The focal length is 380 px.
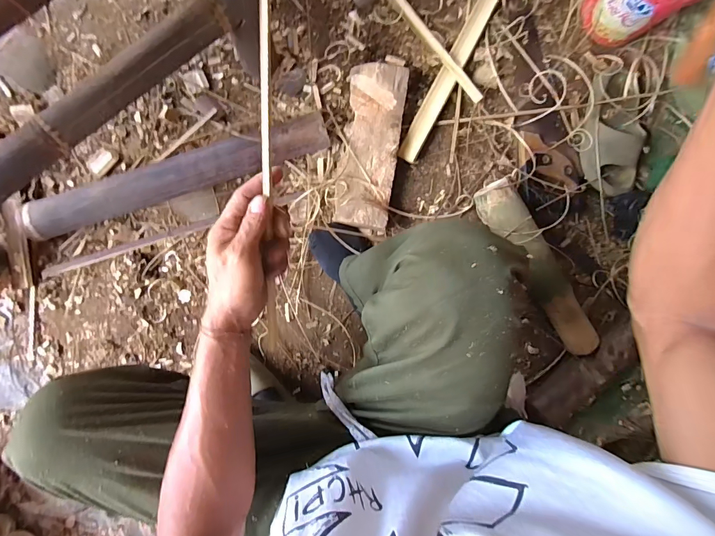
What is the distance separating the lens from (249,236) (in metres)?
0.340

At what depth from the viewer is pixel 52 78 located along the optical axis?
699mm

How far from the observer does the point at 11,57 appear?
682mm

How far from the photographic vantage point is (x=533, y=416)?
712 millimetres

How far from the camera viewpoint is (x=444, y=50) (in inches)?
28.07

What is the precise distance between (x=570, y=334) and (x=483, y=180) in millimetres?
335

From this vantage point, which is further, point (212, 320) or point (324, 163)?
point (324, 163)

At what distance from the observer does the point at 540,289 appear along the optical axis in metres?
0.712

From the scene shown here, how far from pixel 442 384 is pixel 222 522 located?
0.779 feet

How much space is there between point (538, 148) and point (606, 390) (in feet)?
1.608

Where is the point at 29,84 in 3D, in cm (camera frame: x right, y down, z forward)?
(-60.3, -33.6, 69.7)

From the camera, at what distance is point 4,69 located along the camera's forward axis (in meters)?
0.681

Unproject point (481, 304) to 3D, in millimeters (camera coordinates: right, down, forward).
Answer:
(94, 28, 288)

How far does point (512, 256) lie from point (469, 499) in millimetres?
208

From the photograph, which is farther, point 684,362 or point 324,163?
point 324,163

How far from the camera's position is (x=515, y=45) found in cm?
72.9

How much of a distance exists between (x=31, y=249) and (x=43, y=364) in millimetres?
211

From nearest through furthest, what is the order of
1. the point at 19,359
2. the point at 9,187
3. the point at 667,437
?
the point at 667,437, the point at 9,187, the point at 19,359

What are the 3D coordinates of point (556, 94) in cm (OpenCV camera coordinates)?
(37.8, -33.0, 72.2)

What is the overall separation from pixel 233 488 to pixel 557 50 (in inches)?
35.33

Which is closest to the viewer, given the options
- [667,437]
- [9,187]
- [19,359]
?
[667,437]

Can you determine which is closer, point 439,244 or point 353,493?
point 439,244

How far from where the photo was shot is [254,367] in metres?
0.708
